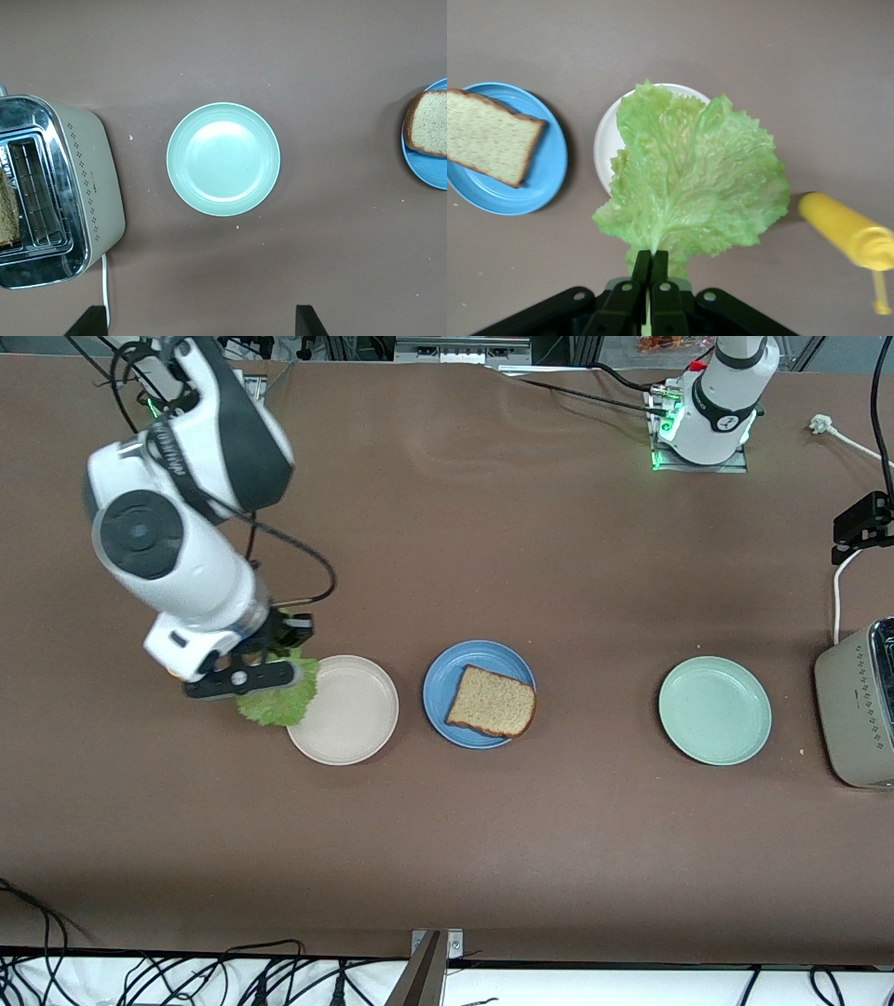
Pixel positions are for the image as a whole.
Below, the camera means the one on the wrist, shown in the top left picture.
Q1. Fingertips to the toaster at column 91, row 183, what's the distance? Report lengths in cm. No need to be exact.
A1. Measured at the fingertips, my distance to the toaster at column 91, row 183 is 35 cm.

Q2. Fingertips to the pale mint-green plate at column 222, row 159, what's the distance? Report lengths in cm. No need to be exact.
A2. Measured at the fingertips, my distance to the pale mint-green plate at column 222, row 159 is 43 cm.

